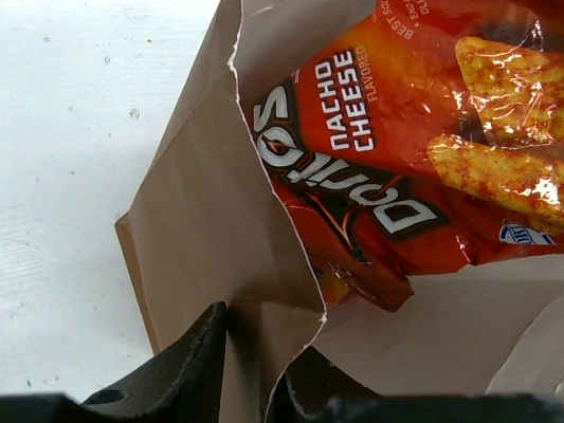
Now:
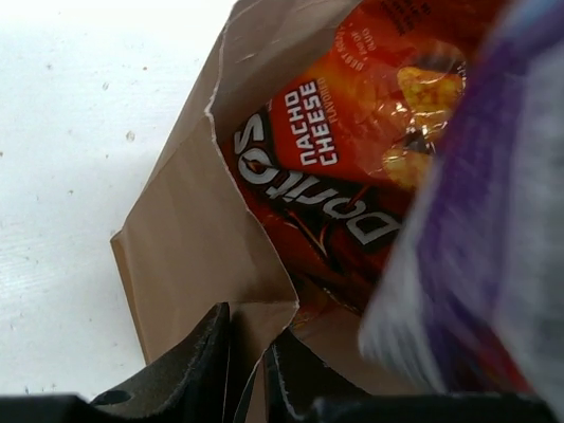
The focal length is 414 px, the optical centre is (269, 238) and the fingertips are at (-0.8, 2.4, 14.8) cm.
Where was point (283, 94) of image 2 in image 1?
[312, 64]
